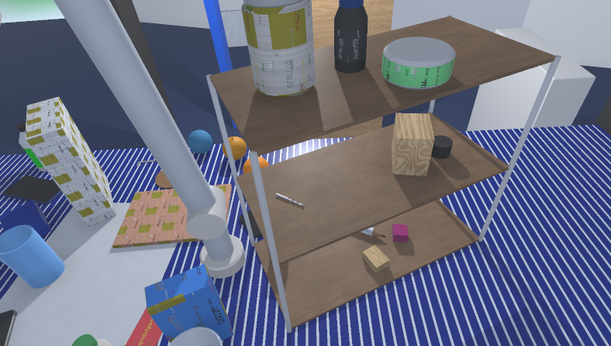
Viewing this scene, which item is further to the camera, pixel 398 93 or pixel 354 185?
pixel 354 185

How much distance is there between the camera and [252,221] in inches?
30.88

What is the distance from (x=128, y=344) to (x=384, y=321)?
1.457ft

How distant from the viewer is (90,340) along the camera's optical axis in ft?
1.61

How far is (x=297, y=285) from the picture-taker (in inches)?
25.98

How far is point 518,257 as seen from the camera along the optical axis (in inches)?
26.83

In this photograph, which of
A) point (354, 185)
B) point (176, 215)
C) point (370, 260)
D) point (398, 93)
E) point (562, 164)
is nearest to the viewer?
point (398, 93)

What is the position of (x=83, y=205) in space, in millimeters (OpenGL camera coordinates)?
(-500, -74, -780)

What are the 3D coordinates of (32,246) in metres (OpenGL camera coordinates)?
(-0.513, -0.138, -0.651)

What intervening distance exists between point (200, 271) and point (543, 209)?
0.72 meters

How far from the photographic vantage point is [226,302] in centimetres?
65.0

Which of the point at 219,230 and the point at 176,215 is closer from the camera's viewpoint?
the point at 219,230

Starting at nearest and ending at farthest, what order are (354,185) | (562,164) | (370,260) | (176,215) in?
(354,185) < (370,260) < (176,215) < (562,164)

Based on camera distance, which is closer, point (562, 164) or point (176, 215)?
point (176, 215)

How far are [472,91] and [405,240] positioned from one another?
222.8 centimetres

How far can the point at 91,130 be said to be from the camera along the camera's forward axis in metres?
2.50

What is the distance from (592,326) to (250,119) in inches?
25.36

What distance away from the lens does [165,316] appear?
0.49m

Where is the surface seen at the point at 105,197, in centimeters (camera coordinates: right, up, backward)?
(-46.0, -5.6, -79.6)

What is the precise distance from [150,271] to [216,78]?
1.472 feet

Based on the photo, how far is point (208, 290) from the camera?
0.50 metres

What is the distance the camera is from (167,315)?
0.49 metres

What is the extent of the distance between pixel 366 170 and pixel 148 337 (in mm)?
479
